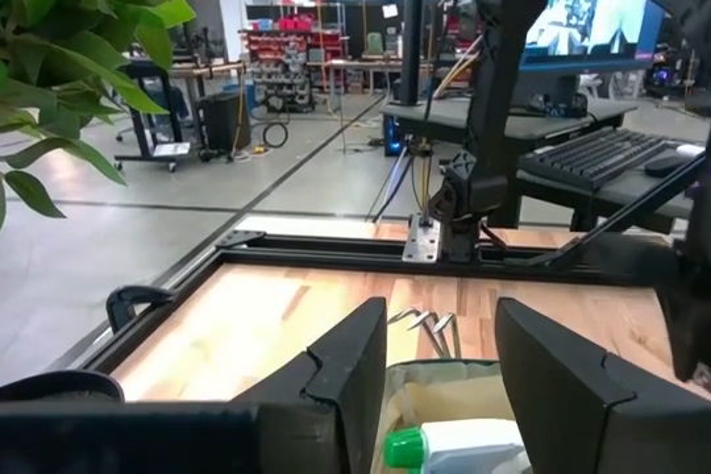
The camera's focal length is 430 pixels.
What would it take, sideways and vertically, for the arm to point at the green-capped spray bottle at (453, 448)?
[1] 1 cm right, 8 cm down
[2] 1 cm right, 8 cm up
1
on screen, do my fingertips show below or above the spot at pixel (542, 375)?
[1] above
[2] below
1
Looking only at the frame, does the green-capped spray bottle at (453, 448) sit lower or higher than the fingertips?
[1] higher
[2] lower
2
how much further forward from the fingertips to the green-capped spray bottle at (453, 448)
4 cm
